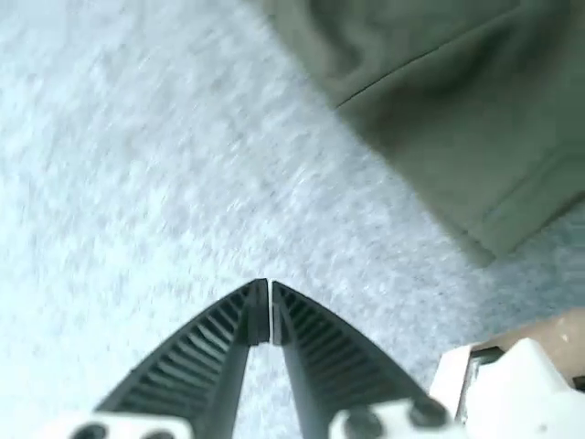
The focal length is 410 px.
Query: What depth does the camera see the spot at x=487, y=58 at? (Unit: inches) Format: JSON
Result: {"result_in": 7.1}
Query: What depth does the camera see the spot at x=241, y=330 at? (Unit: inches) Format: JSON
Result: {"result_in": 4.4}
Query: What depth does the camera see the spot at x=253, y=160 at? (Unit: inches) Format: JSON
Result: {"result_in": 8.7}
